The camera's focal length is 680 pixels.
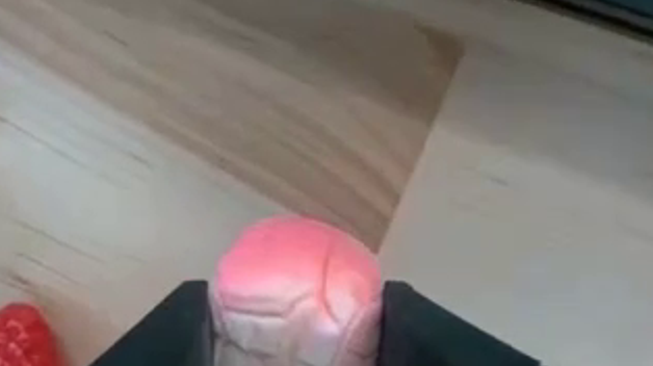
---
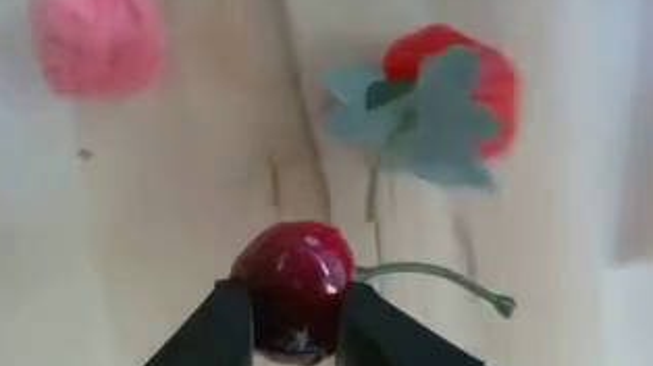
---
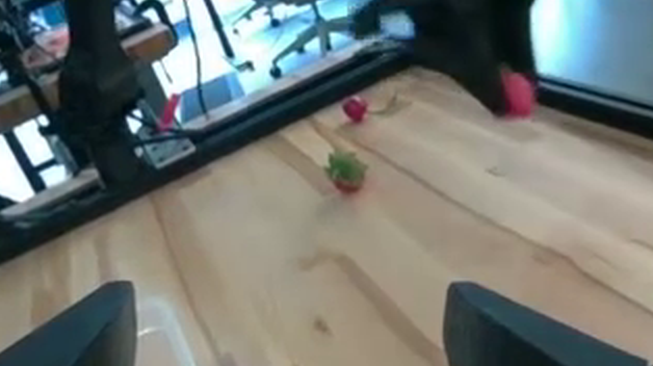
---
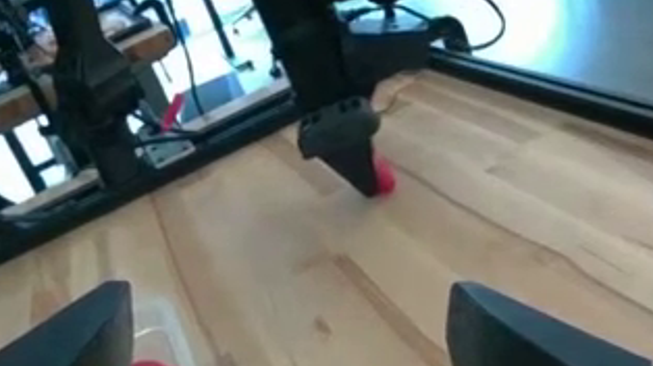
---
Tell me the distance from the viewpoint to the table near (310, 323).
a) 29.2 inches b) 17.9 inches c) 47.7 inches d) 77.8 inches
b
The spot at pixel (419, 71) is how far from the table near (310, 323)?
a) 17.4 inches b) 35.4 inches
a
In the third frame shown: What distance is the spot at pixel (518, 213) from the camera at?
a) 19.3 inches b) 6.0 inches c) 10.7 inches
a
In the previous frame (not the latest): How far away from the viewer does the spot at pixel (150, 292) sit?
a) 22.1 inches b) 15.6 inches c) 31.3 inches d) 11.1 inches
a
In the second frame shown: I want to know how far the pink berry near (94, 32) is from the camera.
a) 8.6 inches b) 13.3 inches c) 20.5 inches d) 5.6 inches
d
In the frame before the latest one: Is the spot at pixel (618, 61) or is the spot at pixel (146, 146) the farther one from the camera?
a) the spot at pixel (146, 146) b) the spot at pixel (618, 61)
b
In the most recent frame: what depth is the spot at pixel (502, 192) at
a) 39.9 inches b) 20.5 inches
b
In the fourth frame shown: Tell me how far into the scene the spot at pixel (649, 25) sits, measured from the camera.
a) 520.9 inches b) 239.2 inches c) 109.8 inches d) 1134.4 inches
c
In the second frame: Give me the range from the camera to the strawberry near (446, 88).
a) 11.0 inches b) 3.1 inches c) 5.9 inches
c
